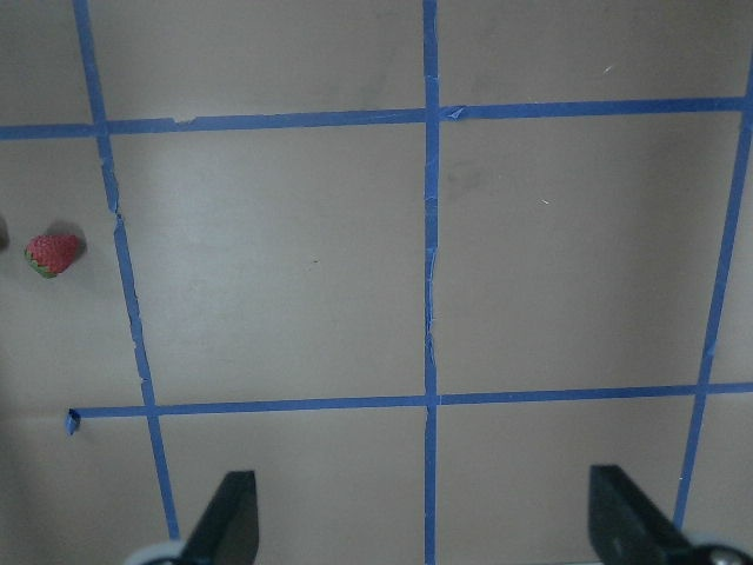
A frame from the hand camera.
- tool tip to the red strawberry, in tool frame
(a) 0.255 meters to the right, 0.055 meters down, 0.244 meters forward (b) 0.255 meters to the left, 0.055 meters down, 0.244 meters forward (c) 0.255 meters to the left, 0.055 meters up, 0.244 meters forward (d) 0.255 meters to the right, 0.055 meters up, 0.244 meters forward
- c
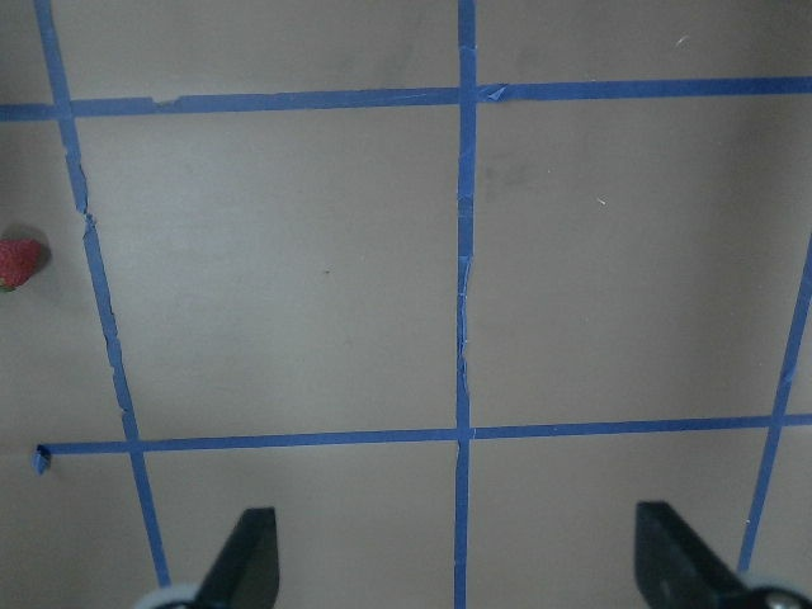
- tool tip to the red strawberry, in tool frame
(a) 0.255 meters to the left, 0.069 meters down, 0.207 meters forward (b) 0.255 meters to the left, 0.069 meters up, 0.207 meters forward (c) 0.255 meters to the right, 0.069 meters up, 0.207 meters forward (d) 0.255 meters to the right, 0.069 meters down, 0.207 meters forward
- b
